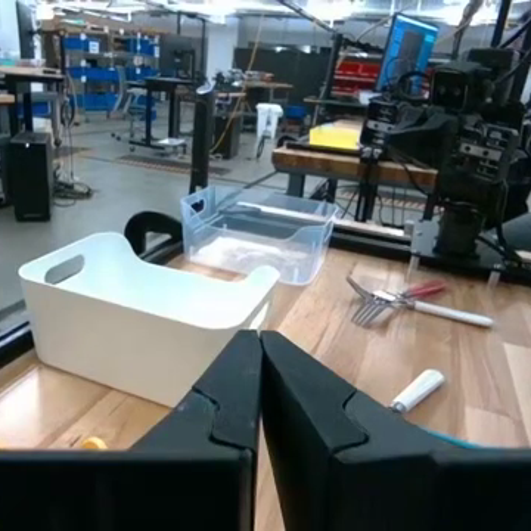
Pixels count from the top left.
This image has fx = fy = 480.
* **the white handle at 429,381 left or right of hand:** right
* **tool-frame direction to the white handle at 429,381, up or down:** down
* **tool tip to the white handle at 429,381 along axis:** 260 mm
